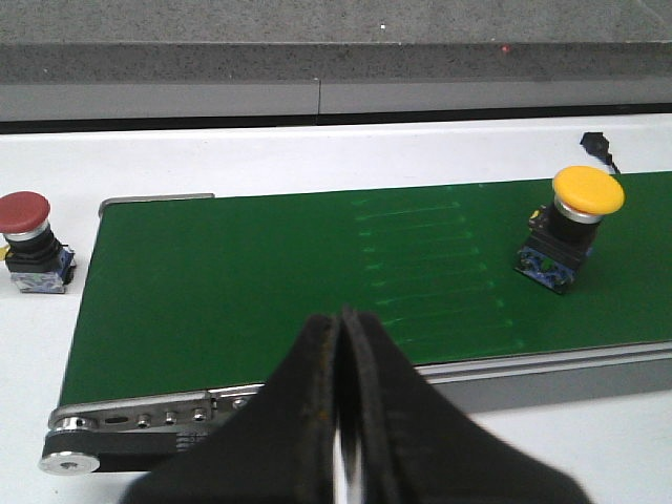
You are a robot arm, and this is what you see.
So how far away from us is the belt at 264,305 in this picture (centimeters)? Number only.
31.7
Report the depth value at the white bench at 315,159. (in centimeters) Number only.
52.5
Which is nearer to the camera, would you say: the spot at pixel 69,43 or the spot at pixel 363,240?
spot at pixel 363,240
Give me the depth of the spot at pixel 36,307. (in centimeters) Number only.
38.8
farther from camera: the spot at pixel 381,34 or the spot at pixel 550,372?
spot at pixel 381,34
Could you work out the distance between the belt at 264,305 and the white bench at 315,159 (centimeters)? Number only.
24.0
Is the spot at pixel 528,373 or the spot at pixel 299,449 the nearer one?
spot at pixel 299,449
